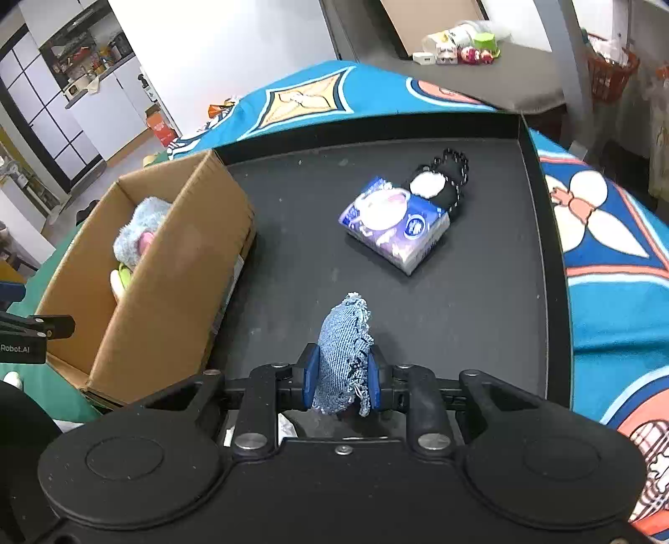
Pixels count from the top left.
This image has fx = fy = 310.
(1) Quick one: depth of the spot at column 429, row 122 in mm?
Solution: Roughly 290 mm.
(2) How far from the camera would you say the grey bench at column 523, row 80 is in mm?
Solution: Roughly 421 mm.
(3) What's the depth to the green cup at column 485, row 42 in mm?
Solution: Roughly 493 mm.
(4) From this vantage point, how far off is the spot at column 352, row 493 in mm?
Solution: Roughly 44 mm.
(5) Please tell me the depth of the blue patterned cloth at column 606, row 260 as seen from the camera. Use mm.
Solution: Roughly 184 mm.
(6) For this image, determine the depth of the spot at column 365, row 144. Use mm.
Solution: Roughly 332 mm.
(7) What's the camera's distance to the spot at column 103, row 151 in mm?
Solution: Roughly 1961 mm.
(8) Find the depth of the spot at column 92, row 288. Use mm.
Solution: Roughly 245 mm.
